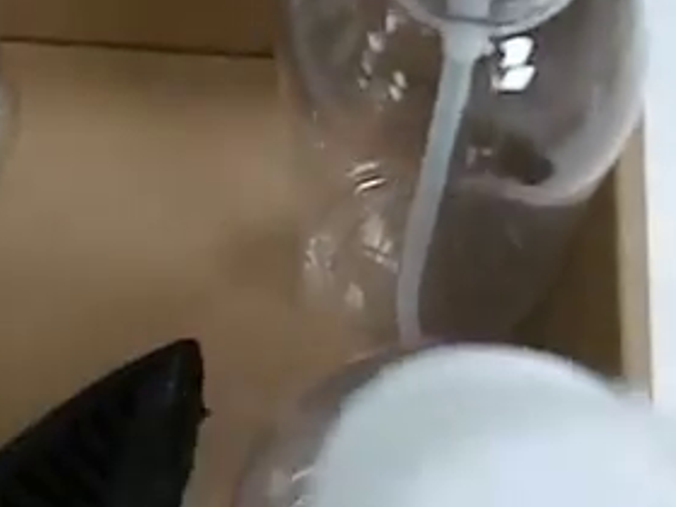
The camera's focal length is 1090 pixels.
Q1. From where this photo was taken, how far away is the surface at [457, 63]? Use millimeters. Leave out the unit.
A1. 111

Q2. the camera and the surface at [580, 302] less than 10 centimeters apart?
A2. No

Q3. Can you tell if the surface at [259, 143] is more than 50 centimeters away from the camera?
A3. No

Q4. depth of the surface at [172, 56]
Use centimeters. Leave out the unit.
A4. 22.6

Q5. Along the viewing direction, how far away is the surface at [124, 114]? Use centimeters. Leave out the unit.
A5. 22.1

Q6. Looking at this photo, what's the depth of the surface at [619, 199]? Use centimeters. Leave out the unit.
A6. 15.4

